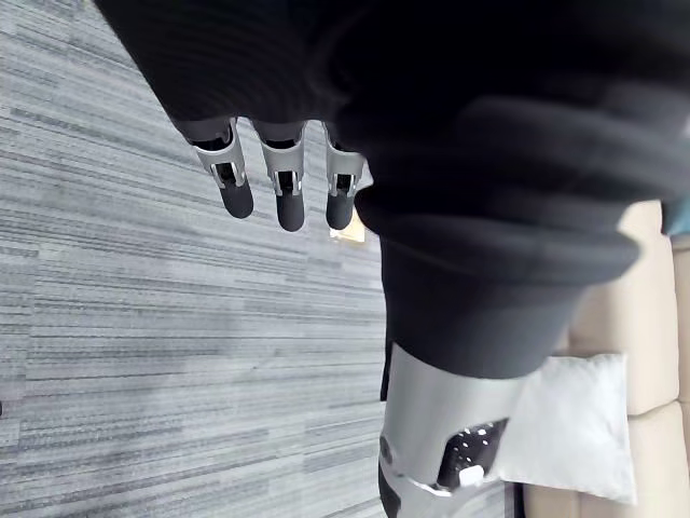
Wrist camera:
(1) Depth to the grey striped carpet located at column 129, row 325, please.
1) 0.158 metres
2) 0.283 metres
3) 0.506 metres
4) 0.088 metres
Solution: 3
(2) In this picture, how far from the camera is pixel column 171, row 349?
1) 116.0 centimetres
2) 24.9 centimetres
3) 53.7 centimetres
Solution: 3
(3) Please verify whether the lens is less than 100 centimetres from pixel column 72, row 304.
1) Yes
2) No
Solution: 1
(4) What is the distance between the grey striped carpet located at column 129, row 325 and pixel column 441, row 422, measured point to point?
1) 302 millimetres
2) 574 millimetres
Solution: 2
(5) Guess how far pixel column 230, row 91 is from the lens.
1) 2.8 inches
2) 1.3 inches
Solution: 1
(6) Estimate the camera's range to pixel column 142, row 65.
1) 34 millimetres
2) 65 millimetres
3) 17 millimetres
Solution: 2
